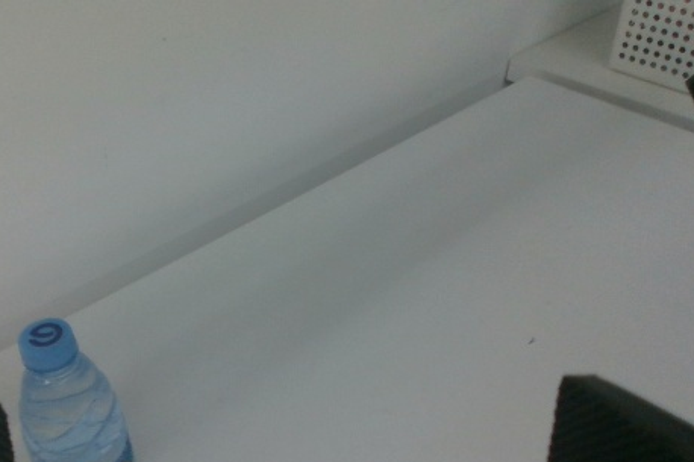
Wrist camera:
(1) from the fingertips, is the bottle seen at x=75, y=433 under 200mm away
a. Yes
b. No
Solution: b
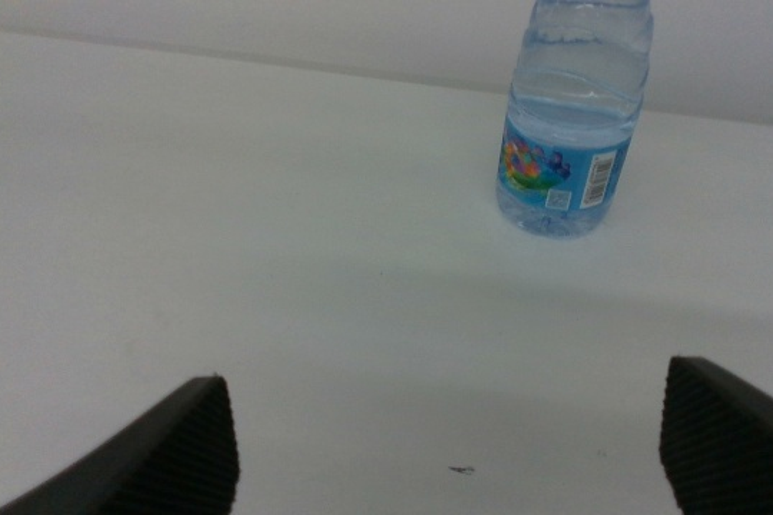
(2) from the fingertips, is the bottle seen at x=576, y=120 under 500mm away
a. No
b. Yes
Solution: b
